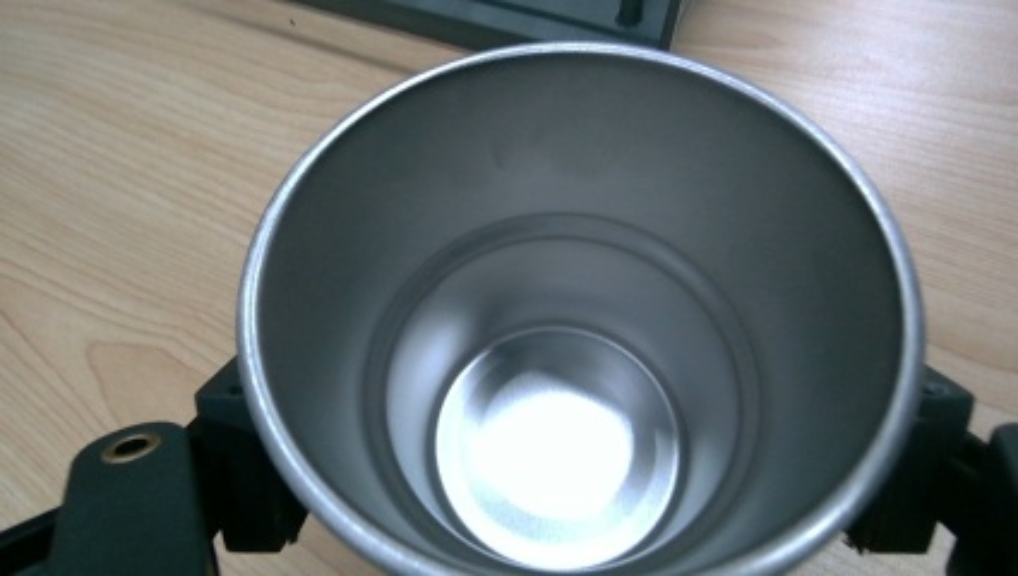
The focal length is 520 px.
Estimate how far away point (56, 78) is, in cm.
23.5
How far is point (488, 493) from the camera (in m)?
0.099
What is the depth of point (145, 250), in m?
0.180
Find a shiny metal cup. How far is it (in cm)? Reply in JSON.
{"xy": [575, 222], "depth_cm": 8.6}
